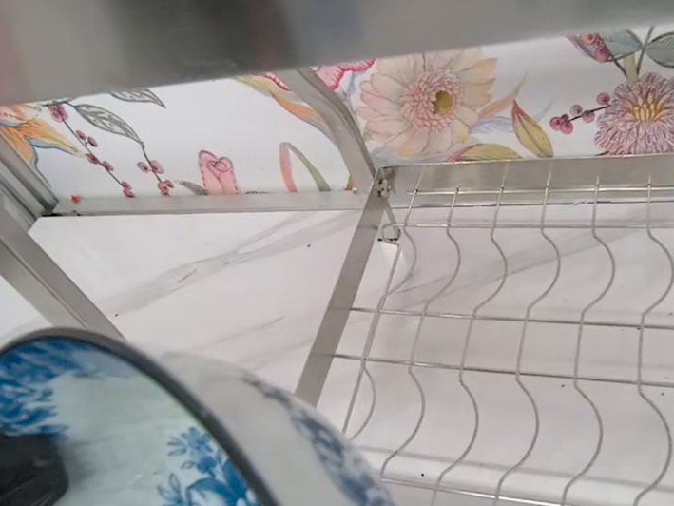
(1) Tell me whether pixel (459, 27) is closer to the camera than pixel (543, 145).
Solution: Yes.
(2) Checking: how far is pixel (149, 52) from my camera right now?
Solution: About 5.9 in.
(3) Is the separation between pixel (669, 216) and the camera under 11 in?
Solution: No.
(4) Tell me the distance from the viewpoint to pixel (45, 429).
Solution: About 5.1 in.
(5) Tell me the distance from the viewpoint to pixel (144, 267).
Solution: About 27.4 in.
(6) how far is pixel (149, 52) from pixel (543, 145) in real life
Solution: About 19.1 in.
